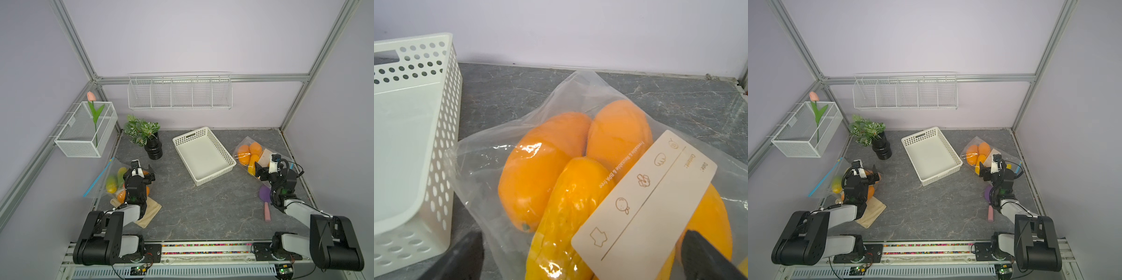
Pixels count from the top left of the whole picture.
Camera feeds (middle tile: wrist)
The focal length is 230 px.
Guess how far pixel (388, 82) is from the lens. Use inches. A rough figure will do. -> 16
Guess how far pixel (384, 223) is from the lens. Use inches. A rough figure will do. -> 7
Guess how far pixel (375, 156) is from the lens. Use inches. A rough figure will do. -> 13
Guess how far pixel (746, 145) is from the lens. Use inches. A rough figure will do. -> 12
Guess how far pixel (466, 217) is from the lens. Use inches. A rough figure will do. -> 11
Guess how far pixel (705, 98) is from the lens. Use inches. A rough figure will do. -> 15
